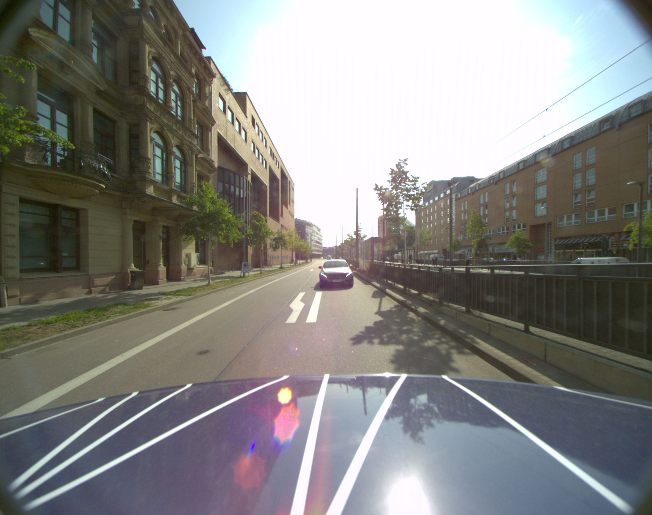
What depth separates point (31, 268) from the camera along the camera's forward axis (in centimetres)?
790

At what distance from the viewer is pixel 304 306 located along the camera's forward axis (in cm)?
803

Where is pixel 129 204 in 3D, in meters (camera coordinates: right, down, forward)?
(-9.38, -2.64, 10.84)

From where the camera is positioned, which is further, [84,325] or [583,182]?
[583,182]

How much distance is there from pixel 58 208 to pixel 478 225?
27.4 meters

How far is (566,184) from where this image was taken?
110 ft

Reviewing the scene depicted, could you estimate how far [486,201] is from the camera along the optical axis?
169 ft

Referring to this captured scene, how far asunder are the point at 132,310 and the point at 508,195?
189 ft

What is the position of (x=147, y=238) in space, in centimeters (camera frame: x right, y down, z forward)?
(-999, -120, 1270)

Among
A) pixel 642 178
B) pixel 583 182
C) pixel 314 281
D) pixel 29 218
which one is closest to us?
pixel 29 218

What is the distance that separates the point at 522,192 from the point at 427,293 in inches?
1936

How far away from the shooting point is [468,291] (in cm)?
459

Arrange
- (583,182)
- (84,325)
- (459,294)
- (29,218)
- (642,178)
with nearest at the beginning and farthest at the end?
1. (459,294)
2. (84,325)
3. (29,218)
4. (642,178)
5. (583,182)

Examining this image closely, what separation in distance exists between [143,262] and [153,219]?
239 centimetres

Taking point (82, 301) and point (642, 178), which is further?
point (642, 178)

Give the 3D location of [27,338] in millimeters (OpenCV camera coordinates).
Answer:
(-6657, 1740, 5080)

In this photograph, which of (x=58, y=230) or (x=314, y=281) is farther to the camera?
(x=314, y=281)

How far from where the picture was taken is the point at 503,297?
3689mm

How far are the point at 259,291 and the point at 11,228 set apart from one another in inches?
333

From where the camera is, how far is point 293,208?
58.9m

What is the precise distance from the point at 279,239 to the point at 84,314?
25701mm

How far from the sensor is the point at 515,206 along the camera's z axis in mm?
42916

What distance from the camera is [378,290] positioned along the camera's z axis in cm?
1027
